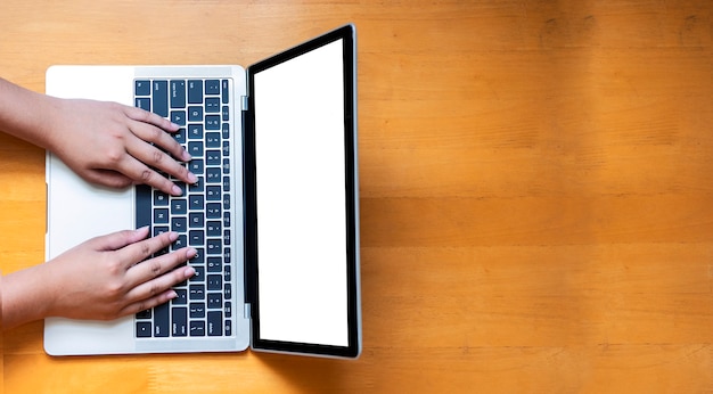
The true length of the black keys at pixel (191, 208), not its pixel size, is 26.3 cm.
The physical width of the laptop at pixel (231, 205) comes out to 35.5 cm.
